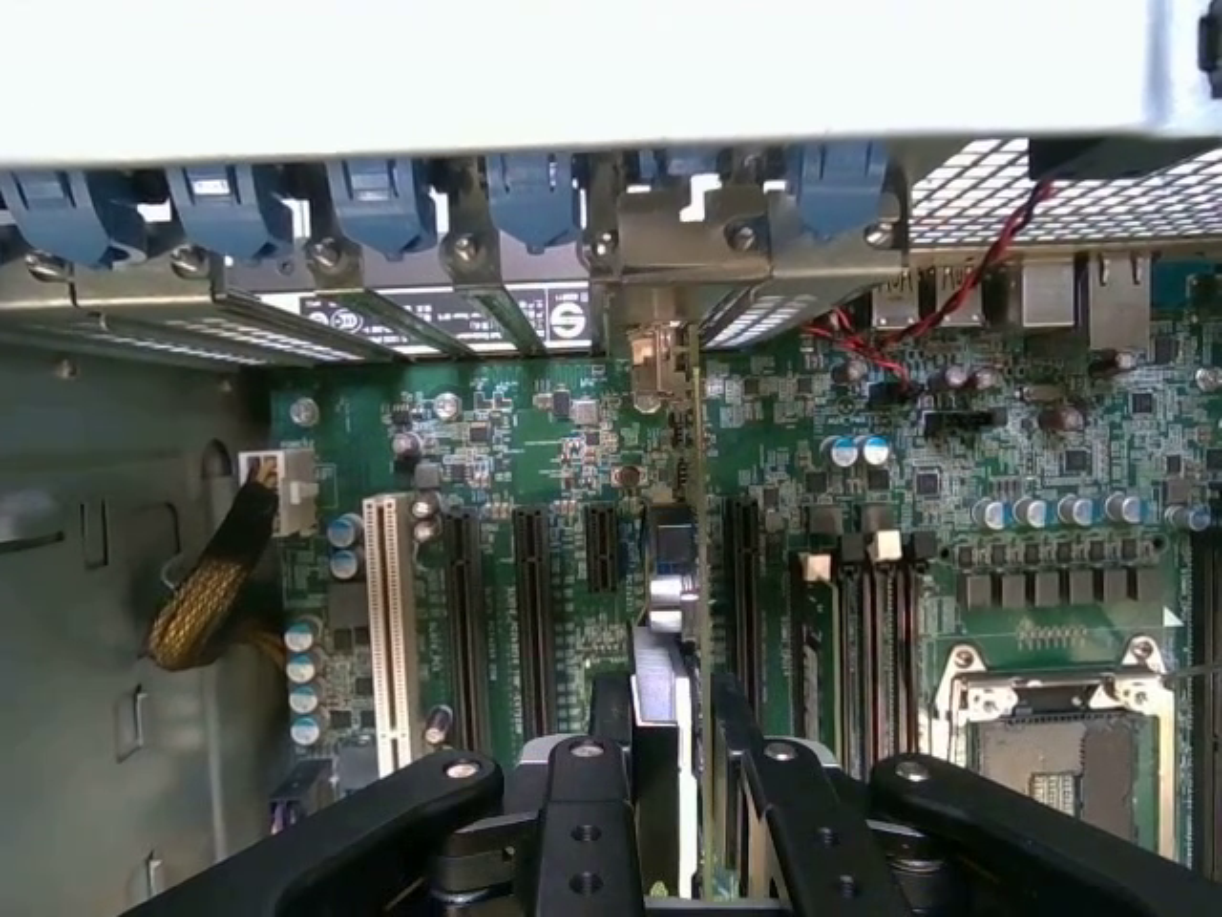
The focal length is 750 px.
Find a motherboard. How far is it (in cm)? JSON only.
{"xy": [957, 572], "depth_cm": 22.5}
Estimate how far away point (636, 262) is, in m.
0.11
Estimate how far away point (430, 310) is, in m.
0.14
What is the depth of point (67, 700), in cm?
14.3
